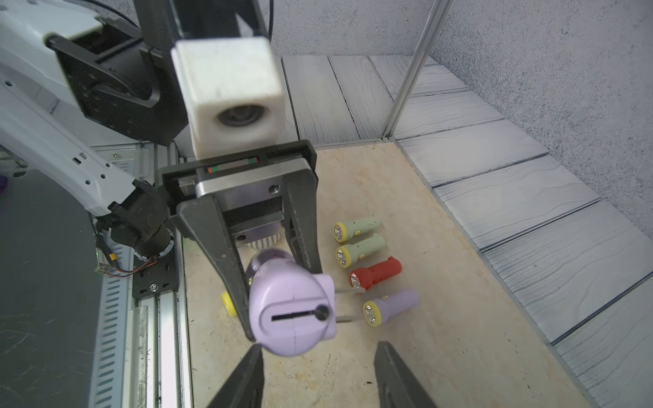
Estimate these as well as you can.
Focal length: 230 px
The TCP must translate sideways to align with the red flashlight @ (366, 276), by 87 millimetres to the right.
The approach depth from the fingertips to the red flashlight @ (366, 276) is about 313 millimetres.
